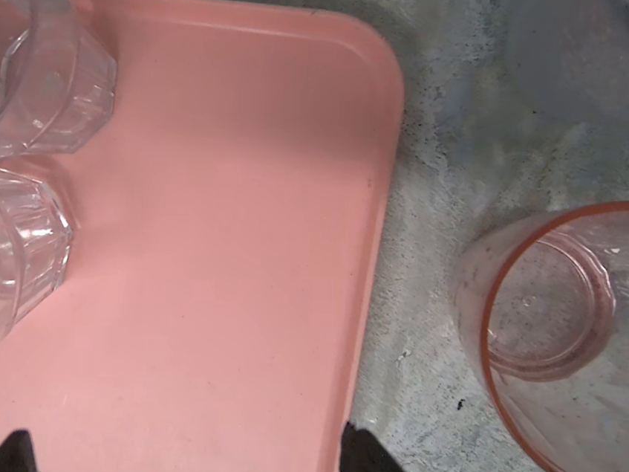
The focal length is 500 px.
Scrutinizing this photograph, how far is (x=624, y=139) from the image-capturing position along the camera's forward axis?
239mm

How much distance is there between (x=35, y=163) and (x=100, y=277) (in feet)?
0.213

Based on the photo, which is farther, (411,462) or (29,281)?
(411,462)

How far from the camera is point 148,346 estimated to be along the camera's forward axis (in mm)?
235

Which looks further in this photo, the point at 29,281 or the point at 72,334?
the point at 72,334

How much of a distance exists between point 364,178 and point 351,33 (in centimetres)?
5.9

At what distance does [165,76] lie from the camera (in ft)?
0.749

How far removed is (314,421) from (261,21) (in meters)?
0.169

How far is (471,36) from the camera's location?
235 mm

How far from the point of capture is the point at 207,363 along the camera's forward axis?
0.236m

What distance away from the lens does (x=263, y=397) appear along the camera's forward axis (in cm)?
23.7

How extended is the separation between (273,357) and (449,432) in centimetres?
7.6

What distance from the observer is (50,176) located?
0.229 m

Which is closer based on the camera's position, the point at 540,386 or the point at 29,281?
the point at 29,281

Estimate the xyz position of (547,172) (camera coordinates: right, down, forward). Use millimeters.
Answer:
(91, -27, 239)

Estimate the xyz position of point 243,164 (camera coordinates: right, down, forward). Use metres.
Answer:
(-0.034, -0.031, 0.232)

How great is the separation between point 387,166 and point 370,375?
0.085 metres

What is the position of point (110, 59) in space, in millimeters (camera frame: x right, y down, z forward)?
(-97, -79, 219)

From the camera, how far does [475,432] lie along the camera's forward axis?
0.797ft

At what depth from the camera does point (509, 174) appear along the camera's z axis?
0.782 feet

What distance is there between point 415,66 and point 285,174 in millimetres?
72
